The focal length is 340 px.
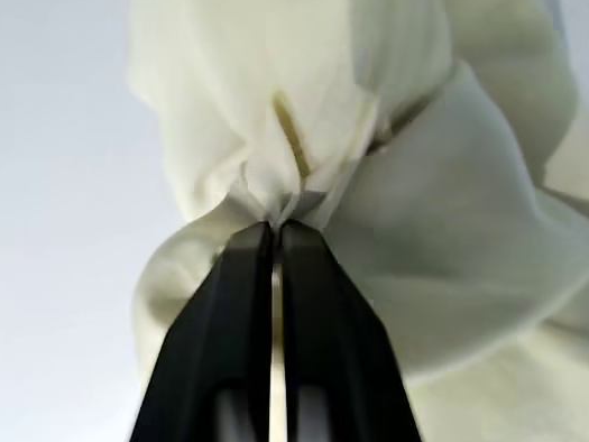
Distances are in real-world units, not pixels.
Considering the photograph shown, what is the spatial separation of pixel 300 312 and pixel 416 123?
61 millimetres

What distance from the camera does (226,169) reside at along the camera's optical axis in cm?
12.6

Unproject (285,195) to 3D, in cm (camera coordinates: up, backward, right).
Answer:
(0.7, -9.8, -0.3)

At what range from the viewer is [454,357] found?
3.39 inches

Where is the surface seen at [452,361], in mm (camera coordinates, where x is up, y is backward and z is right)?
(-36, -86, 41)

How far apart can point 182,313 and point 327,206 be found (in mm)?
49

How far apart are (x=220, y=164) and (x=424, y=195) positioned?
7.5 cm

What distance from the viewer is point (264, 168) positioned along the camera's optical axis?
0.102m

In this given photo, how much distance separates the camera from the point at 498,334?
0.281 feet

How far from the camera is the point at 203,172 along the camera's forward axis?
0.136 meters

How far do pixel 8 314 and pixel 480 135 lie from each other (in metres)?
0.302

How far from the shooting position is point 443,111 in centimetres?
9.1

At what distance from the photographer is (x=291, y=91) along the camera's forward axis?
0.323 ft

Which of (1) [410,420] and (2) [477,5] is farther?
(2) [477,5]

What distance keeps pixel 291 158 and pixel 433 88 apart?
0.144 feet

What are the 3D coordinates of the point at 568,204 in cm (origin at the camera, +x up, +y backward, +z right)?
(0.4, -9.0, 7.3)

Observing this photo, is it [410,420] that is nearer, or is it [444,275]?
[410,420]

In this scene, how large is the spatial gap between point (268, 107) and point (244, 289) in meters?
0.062

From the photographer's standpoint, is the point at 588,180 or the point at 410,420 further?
the point at 588,180

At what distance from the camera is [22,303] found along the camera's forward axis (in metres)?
0.231

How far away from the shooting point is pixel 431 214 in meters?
0.092
